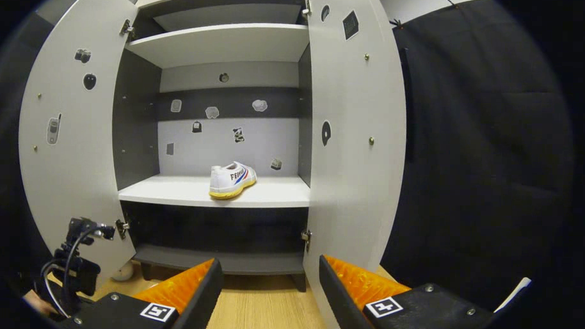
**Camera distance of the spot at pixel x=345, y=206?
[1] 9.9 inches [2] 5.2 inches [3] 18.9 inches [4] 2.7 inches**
1

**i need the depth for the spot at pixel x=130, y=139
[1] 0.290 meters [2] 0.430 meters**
2

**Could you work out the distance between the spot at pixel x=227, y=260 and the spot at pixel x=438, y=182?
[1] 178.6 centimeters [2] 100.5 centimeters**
2

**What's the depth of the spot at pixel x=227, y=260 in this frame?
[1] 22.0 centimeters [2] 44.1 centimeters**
2

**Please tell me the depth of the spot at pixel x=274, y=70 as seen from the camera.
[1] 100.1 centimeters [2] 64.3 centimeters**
2

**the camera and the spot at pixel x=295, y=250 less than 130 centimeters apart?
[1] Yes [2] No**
1

